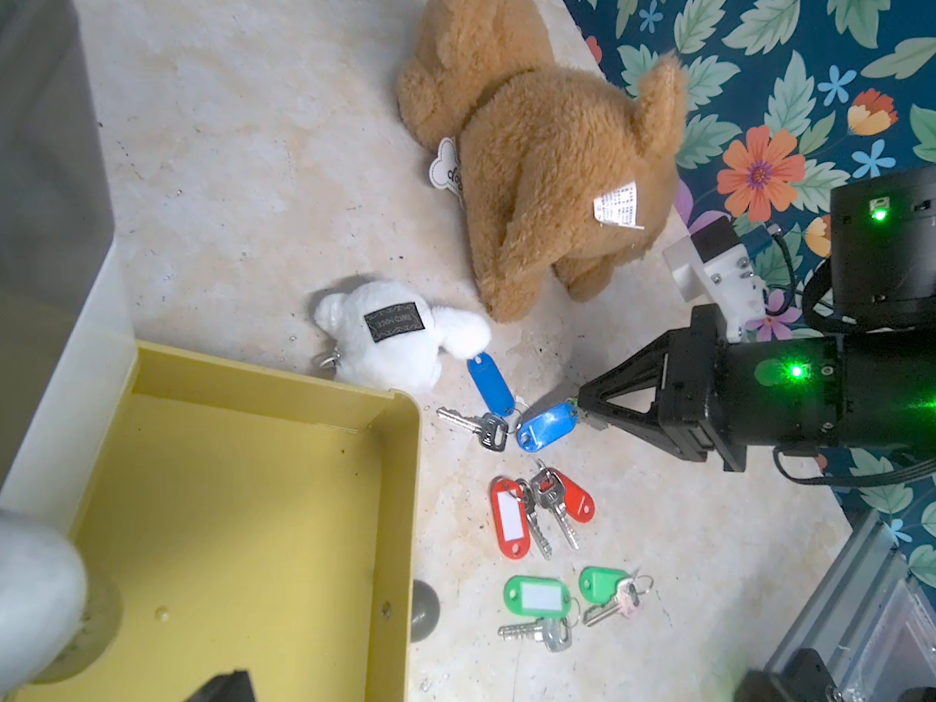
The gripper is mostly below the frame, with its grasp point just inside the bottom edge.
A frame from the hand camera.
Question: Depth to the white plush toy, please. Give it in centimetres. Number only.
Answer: 30.0

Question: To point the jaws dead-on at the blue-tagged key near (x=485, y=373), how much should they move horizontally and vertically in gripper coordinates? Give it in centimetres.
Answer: 1.4 to the left; 5.8 down

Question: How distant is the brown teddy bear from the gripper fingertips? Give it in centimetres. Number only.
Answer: 29.4

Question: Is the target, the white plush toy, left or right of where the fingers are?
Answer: left

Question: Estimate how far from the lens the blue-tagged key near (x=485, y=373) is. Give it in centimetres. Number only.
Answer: 36.8

